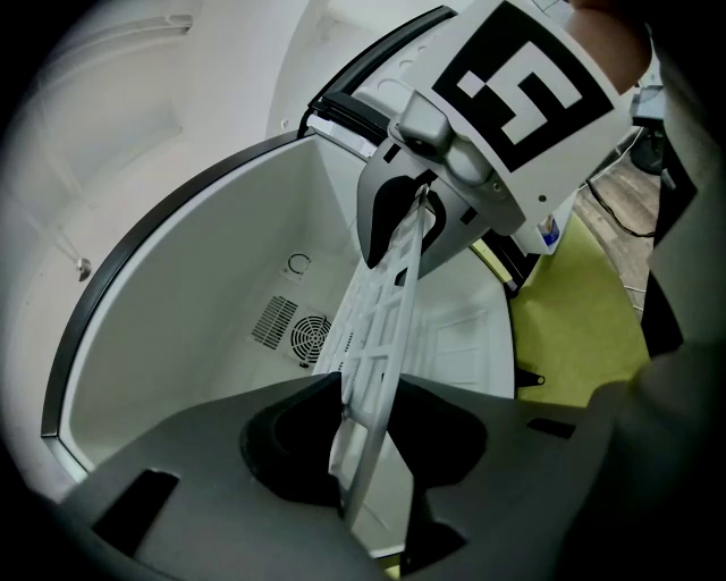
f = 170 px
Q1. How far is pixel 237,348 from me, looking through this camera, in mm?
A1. Approximately 228 mm.

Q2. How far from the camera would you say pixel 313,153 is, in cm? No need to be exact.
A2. Depth: 19 cm.

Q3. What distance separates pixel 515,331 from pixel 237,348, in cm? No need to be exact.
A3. roughly 49 cm

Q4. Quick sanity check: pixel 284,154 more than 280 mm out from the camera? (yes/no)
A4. no

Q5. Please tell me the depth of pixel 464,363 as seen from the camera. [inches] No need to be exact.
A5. Maybe 11 in.

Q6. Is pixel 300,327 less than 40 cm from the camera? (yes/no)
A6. yes

